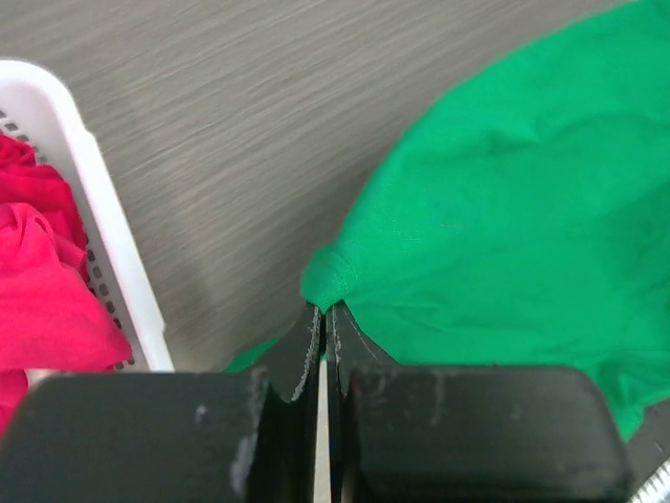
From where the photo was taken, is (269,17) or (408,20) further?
(408,20)

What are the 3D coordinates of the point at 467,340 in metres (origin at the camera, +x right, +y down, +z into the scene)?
(0.100, 0.066, 0.312)

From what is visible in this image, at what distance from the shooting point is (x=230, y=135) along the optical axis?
39.3cm

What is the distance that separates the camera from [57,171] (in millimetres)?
318

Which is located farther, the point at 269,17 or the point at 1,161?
the point at 269,17

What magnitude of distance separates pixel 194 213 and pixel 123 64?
0.516ft

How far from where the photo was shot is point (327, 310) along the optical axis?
128 millimetres

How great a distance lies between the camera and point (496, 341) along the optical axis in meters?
0.32

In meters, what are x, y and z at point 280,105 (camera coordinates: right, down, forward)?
(-0.055, -0.147, 0.406)

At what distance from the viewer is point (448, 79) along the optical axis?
1.477 ft

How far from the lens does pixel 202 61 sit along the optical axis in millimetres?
397

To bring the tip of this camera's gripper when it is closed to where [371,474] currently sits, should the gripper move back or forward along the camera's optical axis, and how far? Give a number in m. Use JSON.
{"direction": "back", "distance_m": 0.116}

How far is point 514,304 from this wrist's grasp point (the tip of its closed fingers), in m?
0.21

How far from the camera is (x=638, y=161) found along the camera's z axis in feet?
1.01

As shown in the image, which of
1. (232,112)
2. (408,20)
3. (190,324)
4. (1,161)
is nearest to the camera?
(1,161)

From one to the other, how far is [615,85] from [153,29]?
405 millimetres

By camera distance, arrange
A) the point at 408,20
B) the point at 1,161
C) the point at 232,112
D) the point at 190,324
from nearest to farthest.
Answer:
1. the point at 1,161
2. the point at 190,324
3. the point at 232,112
4. the point at 408,20

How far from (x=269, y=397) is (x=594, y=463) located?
0.088 ft

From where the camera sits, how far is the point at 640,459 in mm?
426

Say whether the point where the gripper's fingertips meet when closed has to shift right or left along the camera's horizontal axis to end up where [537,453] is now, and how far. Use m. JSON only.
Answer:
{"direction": "right", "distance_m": 0.018}

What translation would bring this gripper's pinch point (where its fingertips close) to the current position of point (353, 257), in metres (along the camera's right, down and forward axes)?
(0.013, -0.016, 0.076)

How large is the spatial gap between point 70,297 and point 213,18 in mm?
300

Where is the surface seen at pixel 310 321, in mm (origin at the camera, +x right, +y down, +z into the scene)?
(-7, 19, 116)

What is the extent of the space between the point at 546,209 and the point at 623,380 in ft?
0.54

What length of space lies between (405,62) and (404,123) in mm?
70

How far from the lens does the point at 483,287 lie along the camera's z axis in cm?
30.5
